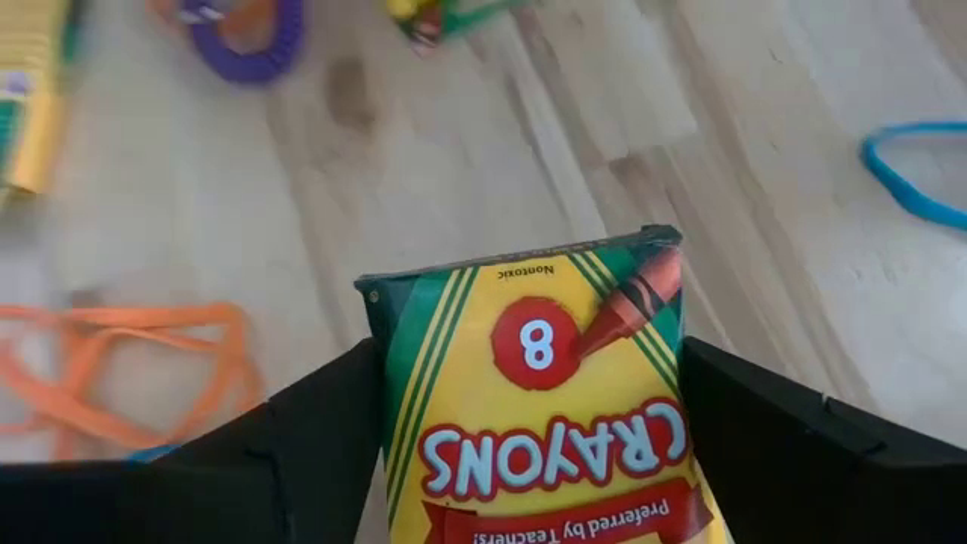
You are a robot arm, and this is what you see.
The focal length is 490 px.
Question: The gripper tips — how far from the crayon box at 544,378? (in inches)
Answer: Approximately 0.8 in.

